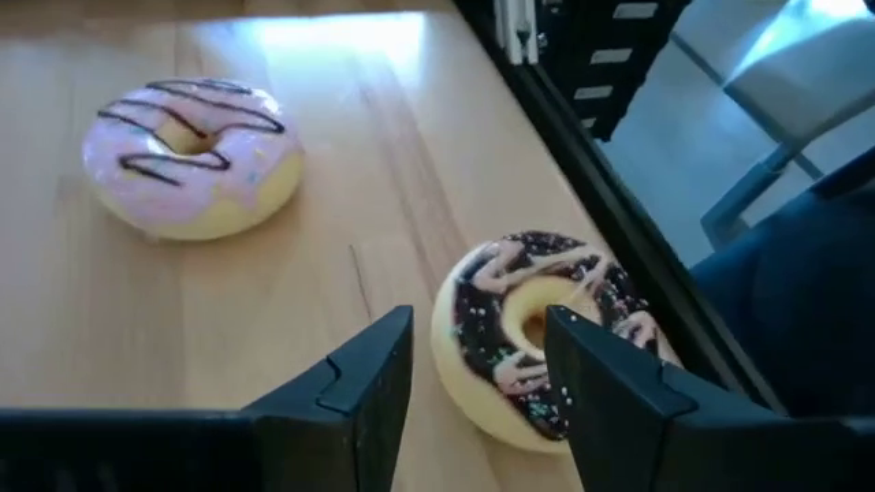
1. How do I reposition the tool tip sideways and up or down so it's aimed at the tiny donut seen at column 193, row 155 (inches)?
4.4in left / 1.2in up.
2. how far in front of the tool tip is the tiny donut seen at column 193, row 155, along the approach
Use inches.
3.4in.
